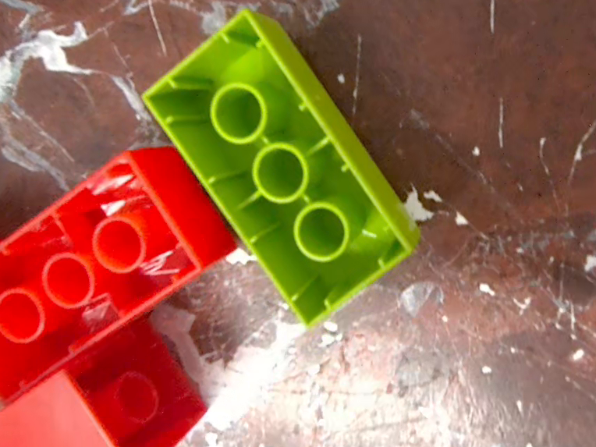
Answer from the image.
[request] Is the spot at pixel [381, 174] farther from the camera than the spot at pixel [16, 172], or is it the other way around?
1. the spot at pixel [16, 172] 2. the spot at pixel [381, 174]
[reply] 1. the spot at pixel [16, 172]
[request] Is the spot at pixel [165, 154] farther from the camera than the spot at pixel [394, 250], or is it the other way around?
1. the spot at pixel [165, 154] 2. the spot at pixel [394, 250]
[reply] 1. the spot at pixel [165, 154]
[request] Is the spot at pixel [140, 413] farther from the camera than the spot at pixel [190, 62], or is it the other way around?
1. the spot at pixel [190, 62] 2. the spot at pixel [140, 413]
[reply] 2. the spot at pixel [140, 413]
